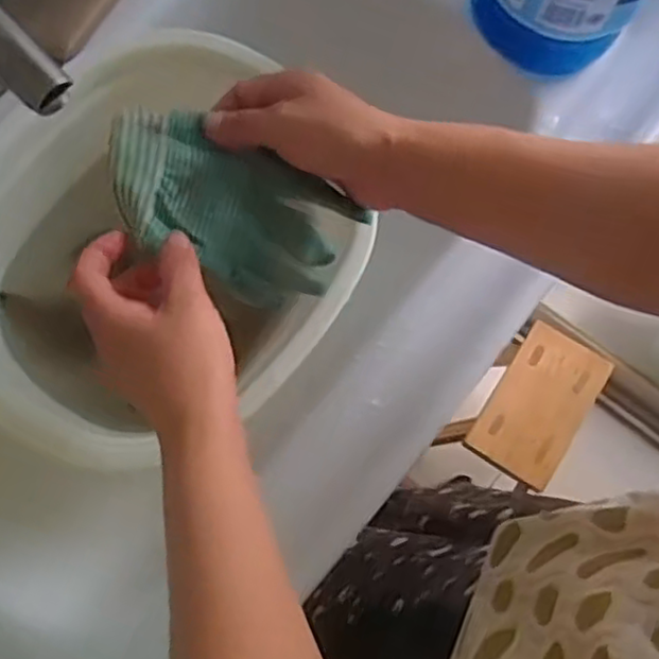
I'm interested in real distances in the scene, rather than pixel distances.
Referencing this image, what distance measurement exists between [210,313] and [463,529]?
469 mm

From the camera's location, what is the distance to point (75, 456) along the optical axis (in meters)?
0.435

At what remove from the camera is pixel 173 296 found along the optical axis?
344mm

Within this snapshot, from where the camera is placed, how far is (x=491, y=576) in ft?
1.224

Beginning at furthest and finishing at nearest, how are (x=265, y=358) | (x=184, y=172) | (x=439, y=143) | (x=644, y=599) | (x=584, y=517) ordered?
(x=265, y=358) > (x=184, y=172) > (x=439, y=143) > (x=584, y=517) > (x=644, y=599)

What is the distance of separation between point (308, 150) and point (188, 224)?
0.078 meters

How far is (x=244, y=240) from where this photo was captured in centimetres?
40.7

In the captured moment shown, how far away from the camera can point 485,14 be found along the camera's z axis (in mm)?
549

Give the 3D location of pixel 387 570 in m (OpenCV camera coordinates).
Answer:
(0.052, 0.218, 0.635)

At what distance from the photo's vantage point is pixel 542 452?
3.611ft

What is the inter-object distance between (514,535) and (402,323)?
0.159m

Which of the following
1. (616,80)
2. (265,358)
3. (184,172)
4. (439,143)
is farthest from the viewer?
(616,80)

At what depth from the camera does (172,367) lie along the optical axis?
331mm

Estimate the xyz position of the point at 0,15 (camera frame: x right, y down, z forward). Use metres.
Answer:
(-0.186, -0.177, 0.390)

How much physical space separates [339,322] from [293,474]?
0.355 feet

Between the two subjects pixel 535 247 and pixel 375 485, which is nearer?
pixel 535 247

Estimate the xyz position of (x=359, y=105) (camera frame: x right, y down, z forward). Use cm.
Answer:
(1.5, -11.8, 38.6)

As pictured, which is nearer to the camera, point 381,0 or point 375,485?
point 375,485

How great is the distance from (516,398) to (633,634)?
2.967ft

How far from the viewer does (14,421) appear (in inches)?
16.92

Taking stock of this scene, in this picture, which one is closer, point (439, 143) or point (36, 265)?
point (439, 143)

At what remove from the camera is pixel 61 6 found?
0.514 metres

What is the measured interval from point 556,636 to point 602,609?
0.035 meters
